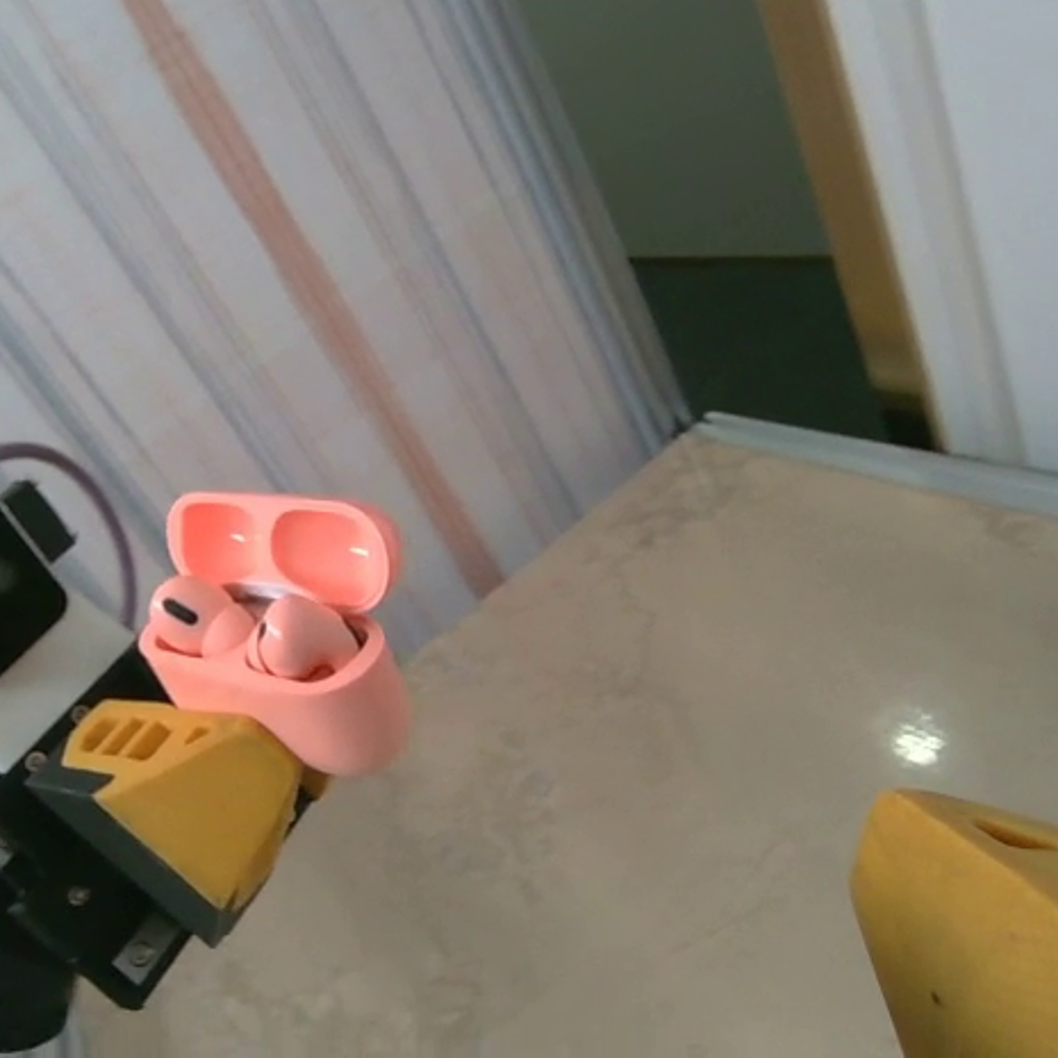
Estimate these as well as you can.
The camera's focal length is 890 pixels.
For the small pink earbud located at (199,620) to reach the location of the salmon-pink charging case located at (258,544), what distances along the camera's left/right, up/down and forward/back are needed? Measure in m. Positive means right and up and forward. Return JSON.
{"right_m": 0.012, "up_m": 0.015, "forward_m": 0.000}

If the gripper fingers can only open to 0.03m, is the small pink earbud located at (199,620) narrow enough to fit between them? Return JSON.
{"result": true}

